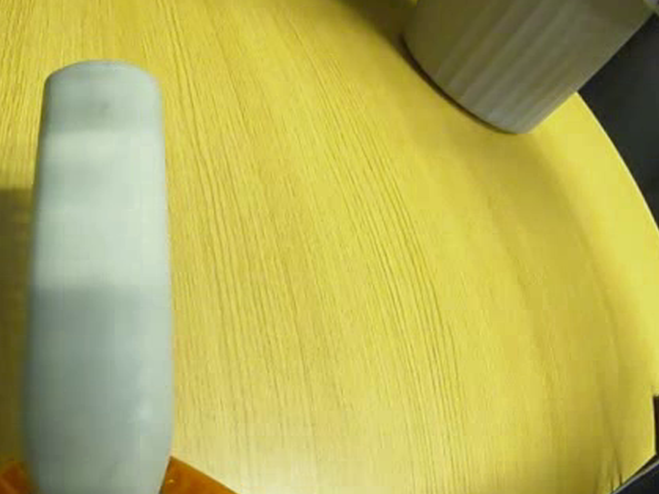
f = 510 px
> What's the depth of point (125,211) in this frame, in cm? Tell me briefly.
11.0 cm from the camera.
> Between point (217,11) and point (173,24), what's the distance, in cm? Tell me briefly.
About 4.9 cm apart.
> Depth reading at point (450,464), in cm? Tell me briefly.
26.8 cm or so.
> How far away from the viewer does point (416,186) sit, in cm? Answer in a sentence.
I'd say 35.7 cm.
> Tell me the distance between point (294,164) and point (450,464). (Unit: cm) Tell me briefly.
Looks like 22.4 cm.
> Give the depth of point (217,11) relative to the camera. (Unit: cm) Answer in a sentence.
The camera is 35.8 cm from point (217,11).
> So how far away from us is point (294,164) in this picture, in cm? Tell me briefly.
30.9 cm from the camera.
